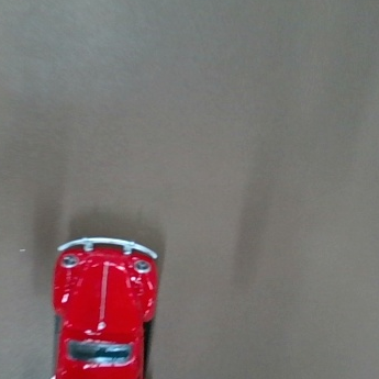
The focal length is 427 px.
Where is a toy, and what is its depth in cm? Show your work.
Location: (99, 350)
Edges: (55, 350), (144, 358)
Span in pixels = √((144 - 55)² + (358 - 350)²) = 89 px
Physical span ≈ 3.8 cm
Depth = focal length · physical span / span in pixels = 427 · 3.8 / 89 = 18.2 cm
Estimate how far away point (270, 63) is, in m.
0.186
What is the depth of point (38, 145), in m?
0.191
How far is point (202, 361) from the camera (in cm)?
21.5
